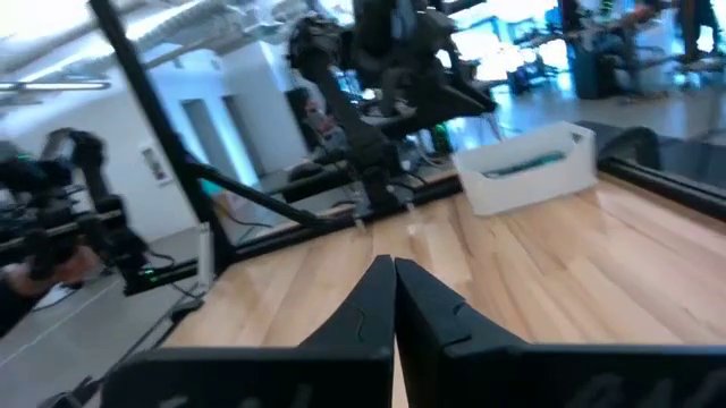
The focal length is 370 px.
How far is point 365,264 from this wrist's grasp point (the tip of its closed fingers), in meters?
0.466

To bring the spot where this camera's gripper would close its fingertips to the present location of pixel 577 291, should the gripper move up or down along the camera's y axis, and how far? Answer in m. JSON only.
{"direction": "down", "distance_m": 0.065}

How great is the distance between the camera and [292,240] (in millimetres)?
770

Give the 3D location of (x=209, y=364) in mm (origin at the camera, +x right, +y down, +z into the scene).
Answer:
(-14, 15, 35)

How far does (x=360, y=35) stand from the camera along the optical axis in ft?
1.568

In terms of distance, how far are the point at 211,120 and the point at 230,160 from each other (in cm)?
59.6

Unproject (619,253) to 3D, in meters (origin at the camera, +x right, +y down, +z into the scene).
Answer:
(0.274, 0.050, 0.386)

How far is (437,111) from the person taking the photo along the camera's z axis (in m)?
0.454

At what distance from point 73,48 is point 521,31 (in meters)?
5.009

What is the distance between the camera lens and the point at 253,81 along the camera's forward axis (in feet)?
16.902

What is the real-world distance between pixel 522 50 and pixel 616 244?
4.735 meters

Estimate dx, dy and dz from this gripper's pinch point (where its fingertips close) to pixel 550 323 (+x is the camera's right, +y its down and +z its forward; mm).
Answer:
(161, 88, 222)

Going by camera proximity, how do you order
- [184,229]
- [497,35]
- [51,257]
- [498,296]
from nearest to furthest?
[498,296] → [51,257] → [497,35] → [184,229]

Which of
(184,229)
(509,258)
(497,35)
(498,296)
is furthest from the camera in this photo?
(184,229)

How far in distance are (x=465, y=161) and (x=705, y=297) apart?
40.6cm

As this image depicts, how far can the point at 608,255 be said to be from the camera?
0.391 meters

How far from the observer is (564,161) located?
1.737ft

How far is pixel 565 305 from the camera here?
0.345 m

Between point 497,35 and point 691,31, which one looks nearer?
point 691,31

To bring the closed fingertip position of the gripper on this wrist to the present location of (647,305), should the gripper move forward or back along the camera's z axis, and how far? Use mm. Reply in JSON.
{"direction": "forward", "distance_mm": 203}

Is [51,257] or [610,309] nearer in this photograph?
[610,309]

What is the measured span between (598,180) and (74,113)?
564.0cm

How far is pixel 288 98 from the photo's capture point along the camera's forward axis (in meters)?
5.231

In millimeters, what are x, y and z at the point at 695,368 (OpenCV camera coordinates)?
(32, 16, 35)

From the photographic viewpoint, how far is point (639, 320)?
0.302m

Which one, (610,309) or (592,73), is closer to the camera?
(610,309)

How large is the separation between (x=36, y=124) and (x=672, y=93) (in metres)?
6.889
